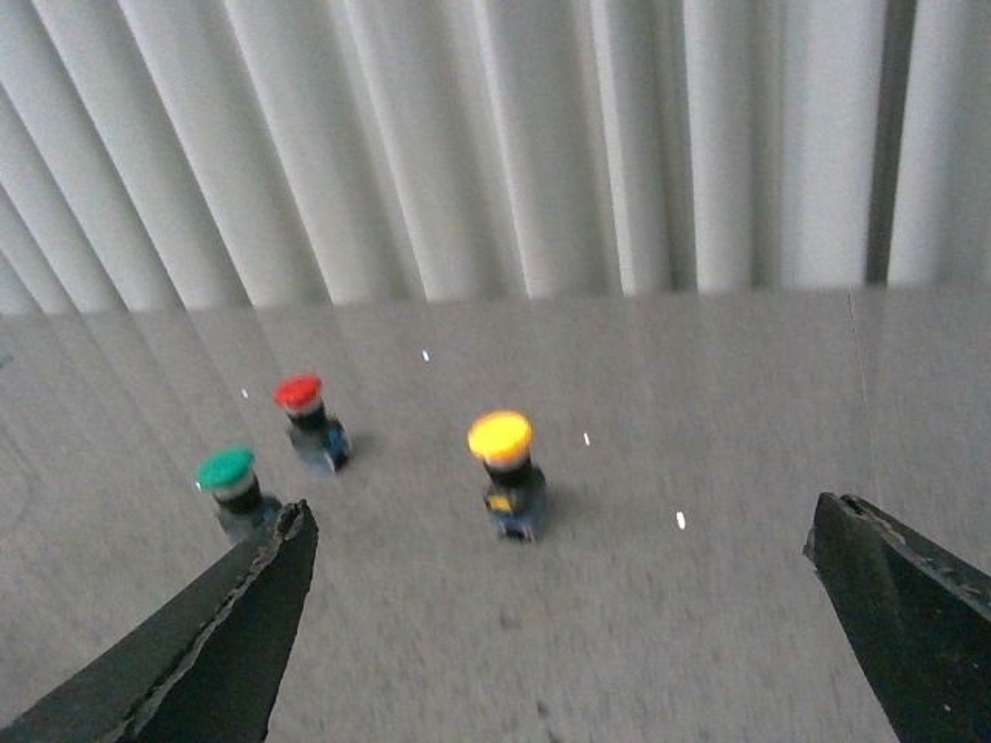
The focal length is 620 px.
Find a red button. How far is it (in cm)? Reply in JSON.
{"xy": [298, 390], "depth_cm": 47.2}
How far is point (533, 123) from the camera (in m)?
0.637
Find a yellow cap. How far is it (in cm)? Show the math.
Location: (500, 434)
Edge pixels: (470, 444), (532, 430)
Span in the image = √((532 - 470)² + (444 - 430)²) = 64 px
True span ≈ 3.7 cm
Distance = focal length × true span / span in the image = 620 × 3.7 / 64 = 35.8 cm
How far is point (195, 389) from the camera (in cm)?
68.2
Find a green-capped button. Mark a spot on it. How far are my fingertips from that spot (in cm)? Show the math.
Where the fingertips would meet: pixel (544, 517), depth ≈ 10.0 cm
Green-capped button: pixel (228, 465), depth ≈ 40.0 cm
Forward = object depth - fingertip depth = 40.0 - 10.0 = 30.0 cm
Right of the fingertips ≈ -18.2 cm
Down from the fingertips ≈ 3.4 cm
Distance = √(forward² + right² + down²) = √(30.0² + (-18.2)² + 3.4²) = 35.3 cm
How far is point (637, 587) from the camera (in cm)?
34.1
